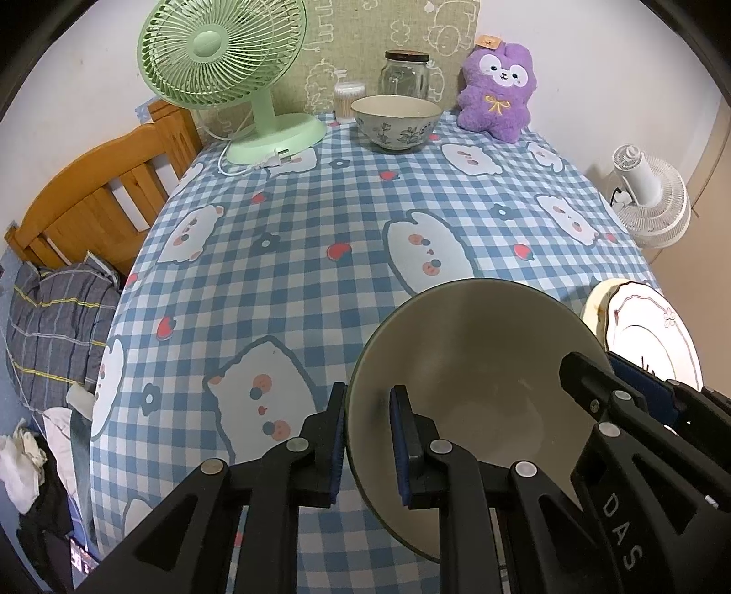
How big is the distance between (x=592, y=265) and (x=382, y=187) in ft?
0.877

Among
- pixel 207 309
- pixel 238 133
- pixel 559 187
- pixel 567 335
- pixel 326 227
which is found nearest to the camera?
pixel 567 335

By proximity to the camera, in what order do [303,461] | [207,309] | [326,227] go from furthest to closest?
[326,227] → [207,309] → [303,461]

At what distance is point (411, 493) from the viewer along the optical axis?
66 millimetres

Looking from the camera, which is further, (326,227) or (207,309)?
(326,227)

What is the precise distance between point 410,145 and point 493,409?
33.6 cm

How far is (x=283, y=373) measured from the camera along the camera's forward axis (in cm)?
19.5

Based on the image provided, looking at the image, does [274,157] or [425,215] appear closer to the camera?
[425,215]

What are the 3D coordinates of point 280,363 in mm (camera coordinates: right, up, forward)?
(-65, -32, 199)

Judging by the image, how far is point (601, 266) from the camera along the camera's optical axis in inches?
9.68

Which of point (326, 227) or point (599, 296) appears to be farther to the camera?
point (326, 227)

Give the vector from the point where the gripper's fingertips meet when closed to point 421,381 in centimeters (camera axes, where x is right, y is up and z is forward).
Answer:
(2.6, 0.3, 0.6)

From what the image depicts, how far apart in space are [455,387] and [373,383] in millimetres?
54

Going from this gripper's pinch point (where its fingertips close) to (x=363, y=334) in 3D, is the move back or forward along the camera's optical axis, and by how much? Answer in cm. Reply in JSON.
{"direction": "forward", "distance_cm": 7.9}

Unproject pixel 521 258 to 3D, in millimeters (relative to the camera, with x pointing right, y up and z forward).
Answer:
(154, 61, 248)

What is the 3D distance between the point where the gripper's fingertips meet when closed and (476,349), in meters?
0.060

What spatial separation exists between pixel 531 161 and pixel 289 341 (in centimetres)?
46.4

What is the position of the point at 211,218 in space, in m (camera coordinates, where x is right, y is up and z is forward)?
(-0.189, 0.121, 0.285)

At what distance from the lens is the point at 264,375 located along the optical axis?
0.194 m

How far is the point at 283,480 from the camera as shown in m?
0.062

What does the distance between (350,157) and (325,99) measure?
0.716ft

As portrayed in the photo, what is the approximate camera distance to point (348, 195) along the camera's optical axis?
29.6 cm

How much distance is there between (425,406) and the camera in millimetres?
139

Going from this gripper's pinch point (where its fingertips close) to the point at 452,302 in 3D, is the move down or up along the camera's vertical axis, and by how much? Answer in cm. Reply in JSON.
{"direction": "up", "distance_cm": 4.3}

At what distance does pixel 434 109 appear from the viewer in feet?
1.018

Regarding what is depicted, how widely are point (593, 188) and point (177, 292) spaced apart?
0.612 metres

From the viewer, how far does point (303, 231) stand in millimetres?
267
